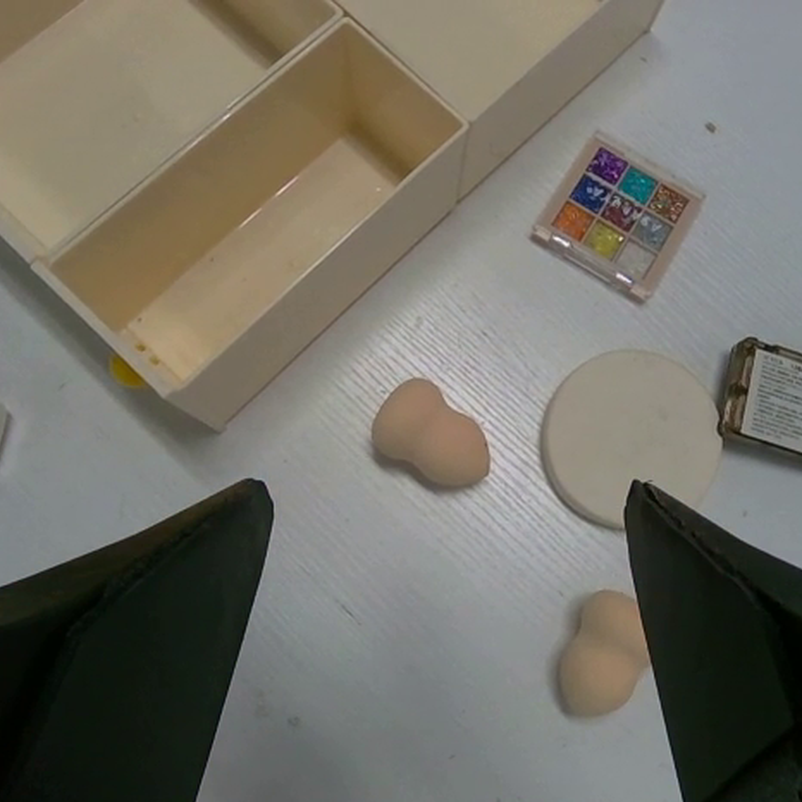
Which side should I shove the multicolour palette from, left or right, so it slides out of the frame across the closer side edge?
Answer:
left
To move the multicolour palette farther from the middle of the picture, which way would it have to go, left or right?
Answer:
right
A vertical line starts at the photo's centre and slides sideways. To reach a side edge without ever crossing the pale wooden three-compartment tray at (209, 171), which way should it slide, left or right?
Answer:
right
